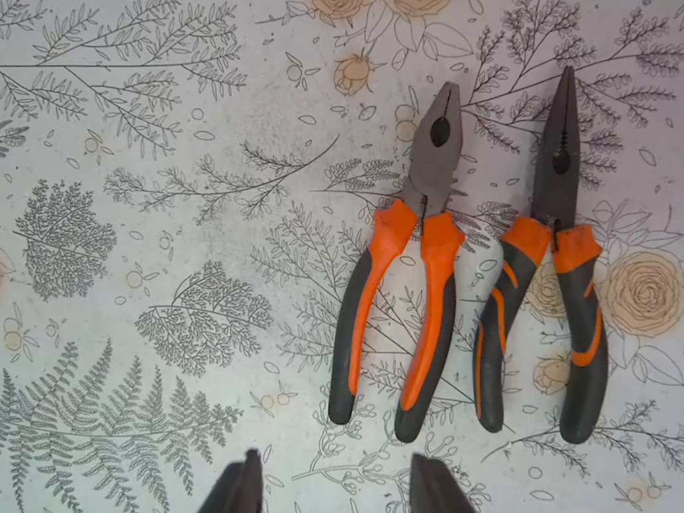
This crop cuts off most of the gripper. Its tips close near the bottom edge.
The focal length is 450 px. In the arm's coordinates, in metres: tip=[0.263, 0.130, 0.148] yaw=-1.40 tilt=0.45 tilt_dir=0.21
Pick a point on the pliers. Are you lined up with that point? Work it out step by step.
Pliers: at (439, 135)
Spot straight below the gripper: (337, 342)
Offset right in the image ≈ 0.049 m
Offset up in the image ≈ 0.095 m
Image right, in the arm's axes = (cos(yaw), sin(yaw)) = (cos(-1.40), sin(-1.40)) = (0.170, -0.985)
Image up, in the arm's axes = (-sin(yaw), cos(yaw)) = (0.985, 0.170)
Move = offset right · image right + offset up · image up = 0.049 · (0.170, -0.985) + 0.095 · (0.985, 0.170) = (0.102, -0.032) m
Target = tip + move = (0.263, 0.130) + (0.102, -0.032) = (0.365, 0.098) m
Distance to move = √(0.102² + (-0.032)²) = 0.107 m
Lined up (within 0.02 m)? 0.107 ≥ 0.02, so no
